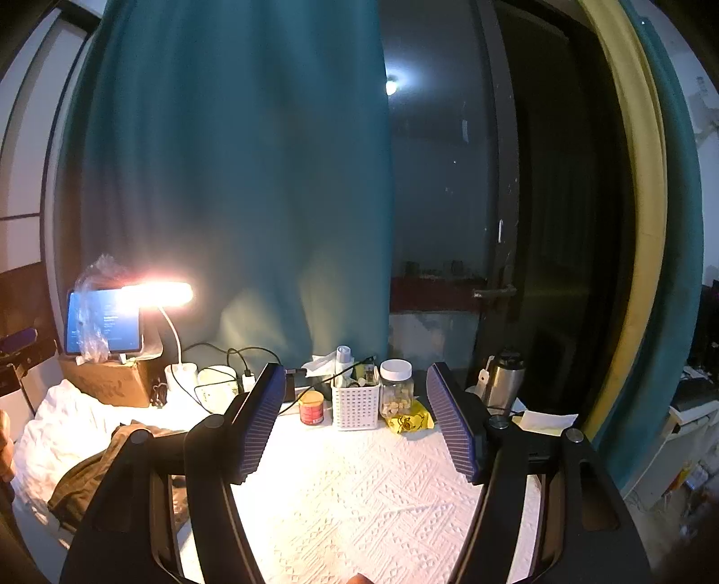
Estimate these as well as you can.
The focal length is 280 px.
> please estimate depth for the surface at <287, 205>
roughly 47.6 cm
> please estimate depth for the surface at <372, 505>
roughly 34.7 cm
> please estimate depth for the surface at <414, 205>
roughly 60.7 cm
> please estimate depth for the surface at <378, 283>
roughly 51.3 cm
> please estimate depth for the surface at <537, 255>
roughly 60.7 cm
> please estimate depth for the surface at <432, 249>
roughly 63.7 cm
